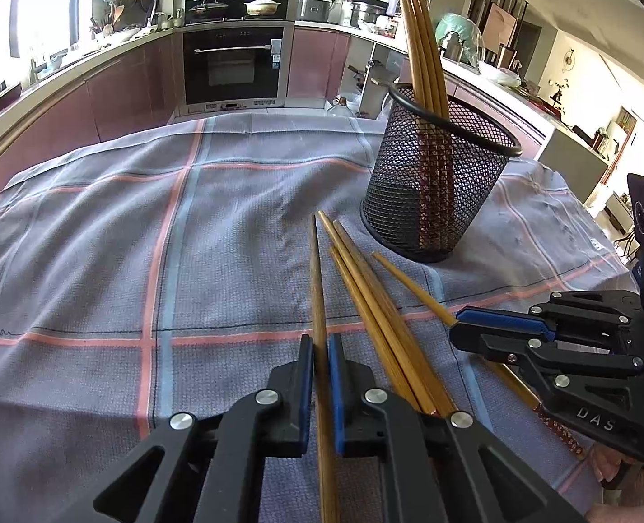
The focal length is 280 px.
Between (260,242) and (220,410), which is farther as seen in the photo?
(260,242)

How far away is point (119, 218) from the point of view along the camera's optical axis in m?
0.159

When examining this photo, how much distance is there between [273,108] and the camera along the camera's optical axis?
2.032 metres

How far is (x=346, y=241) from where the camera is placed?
17.6 centimetres

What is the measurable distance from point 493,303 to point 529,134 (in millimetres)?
694

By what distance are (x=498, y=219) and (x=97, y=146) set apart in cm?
42.7

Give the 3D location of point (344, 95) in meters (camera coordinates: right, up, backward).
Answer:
(0.169, 1.217, -1.776)

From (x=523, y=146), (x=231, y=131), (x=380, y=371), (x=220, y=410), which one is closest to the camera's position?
(x=220, y=410)

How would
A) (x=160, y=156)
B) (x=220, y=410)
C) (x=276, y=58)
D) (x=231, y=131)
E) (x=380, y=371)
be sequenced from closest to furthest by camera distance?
(x=220, y=410), (x=380, y=371), (x=160, y=156), (x=231, y=131), (x=276, y=58)

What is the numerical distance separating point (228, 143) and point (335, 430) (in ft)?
0.815

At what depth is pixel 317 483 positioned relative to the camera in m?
0.090

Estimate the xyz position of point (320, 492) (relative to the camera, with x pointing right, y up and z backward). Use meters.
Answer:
(0.000, -0.096, -0.086)

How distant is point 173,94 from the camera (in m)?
1.636

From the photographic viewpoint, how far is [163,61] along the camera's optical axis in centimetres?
128.0

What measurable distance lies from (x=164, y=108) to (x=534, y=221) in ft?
6.861

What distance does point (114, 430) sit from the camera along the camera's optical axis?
0.083m

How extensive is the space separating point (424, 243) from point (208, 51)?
87.24 inches

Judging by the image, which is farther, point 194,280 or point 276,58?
point 276,58

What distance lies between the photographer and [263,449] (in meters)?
0.063

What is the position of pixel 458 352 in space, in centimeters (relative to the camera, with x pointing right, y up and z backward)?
(7.9, -5.2, -14.2)

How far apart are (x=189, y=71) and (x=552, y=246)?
232.5cm

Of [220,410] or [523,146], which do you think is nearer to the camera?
[220,410]

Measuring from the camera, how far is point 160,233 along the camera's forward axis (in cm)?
15.9
